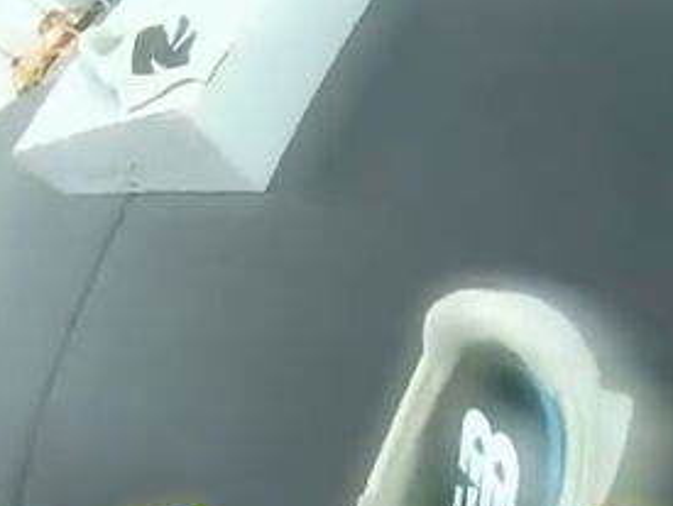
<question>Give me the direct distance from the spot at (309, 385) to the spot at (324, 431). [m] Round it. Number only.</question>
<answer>0.03</answer>
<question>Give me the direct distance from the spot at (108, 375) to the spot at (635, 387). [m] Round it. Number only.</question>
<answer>0.40</answer>
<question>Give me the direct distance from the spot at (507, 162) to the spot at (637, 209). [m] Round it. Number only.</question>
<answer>0.09</answer>
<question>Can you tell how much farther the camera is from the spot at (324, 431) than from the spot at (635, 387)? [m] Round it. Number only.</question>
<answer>0.07</answer>
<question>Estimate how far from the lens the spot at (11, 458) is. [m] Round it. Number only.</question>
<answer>0.45</answer>
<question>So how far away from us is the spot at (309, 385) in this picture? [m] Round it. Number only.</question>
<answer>0.30</answer>
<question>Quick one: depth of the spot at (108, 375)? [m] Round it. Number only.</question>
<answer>0.41</answer>
